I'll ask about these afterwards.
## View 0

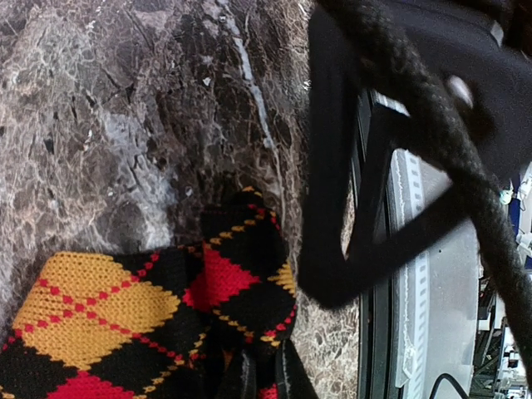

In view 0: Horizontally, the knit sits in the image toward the left.
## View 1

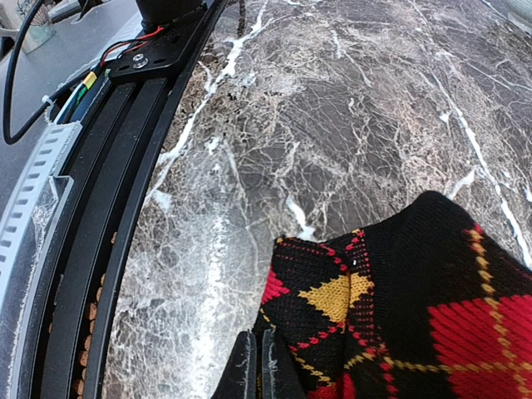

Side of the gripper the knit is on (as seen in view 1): right
